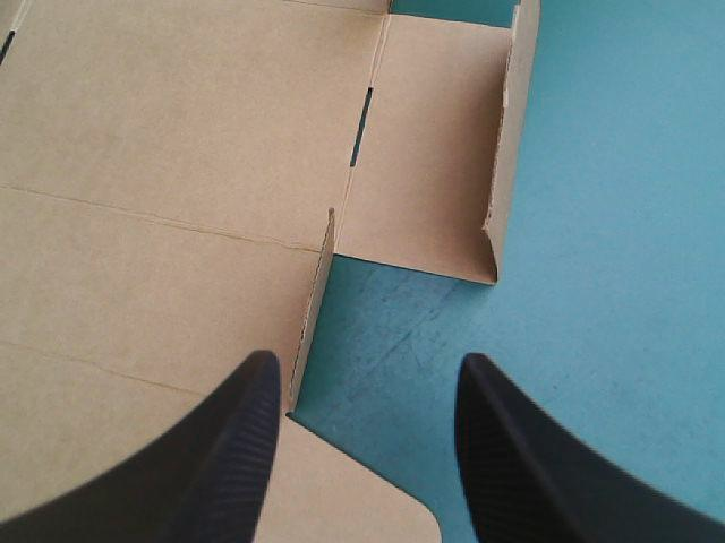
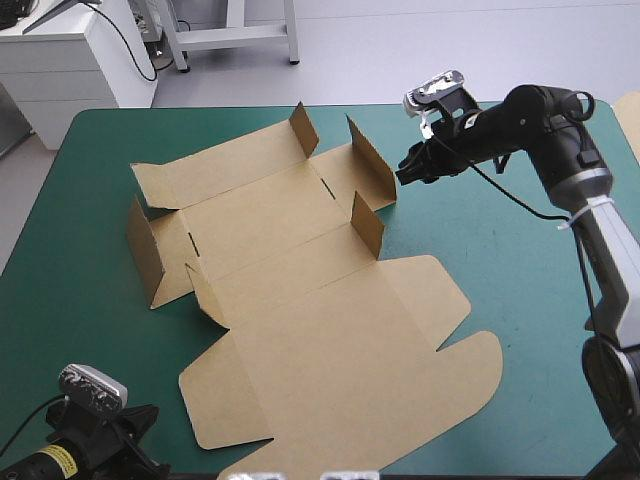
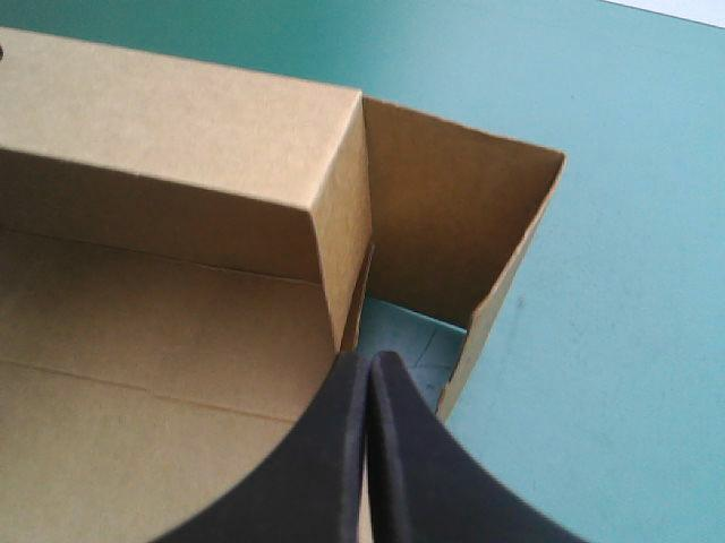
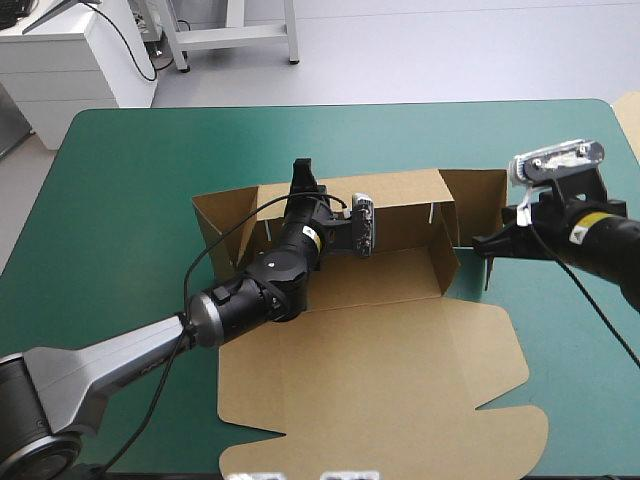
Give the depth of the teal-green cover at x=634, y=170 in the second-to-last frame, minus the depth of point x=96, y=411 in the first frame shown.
13.9 cm

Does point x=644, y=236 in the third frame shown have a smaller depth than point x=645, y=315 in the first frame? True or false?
false

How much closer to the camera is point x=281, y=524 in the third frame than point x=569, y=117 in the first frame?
30.7 cm

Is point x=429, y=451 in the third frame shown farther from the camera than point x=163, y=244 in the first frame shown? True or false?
false

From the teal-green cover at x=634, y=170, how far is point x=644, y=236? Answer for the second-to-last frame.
6.4 cm

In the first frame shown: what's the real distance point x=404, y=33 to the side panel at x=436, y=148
9.2 cm

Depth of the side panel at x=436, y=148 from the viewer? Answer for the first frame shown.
36.9 cm

